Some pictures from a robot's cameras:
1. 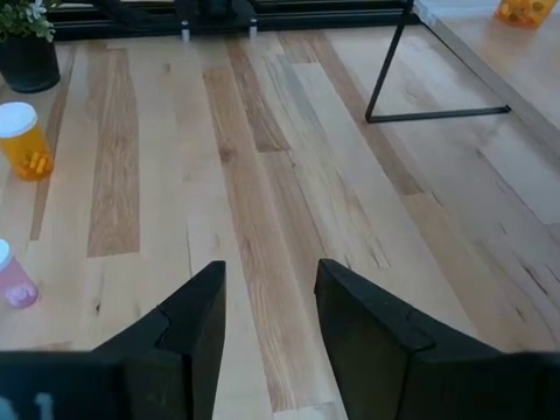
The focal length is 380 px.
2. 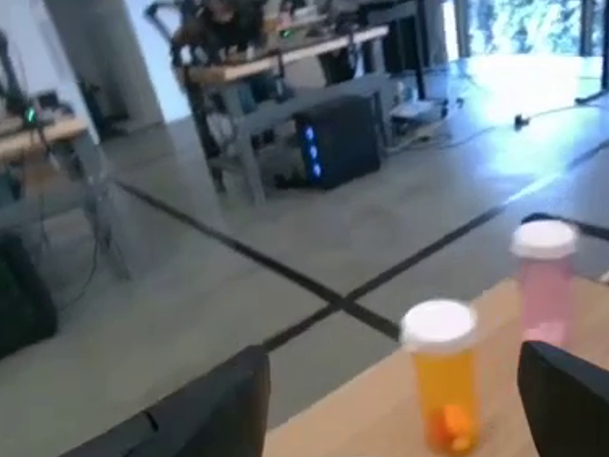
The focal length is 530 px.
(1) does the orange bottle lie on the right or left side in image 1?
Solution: left
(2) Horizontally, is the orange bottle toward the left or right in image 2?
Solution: right
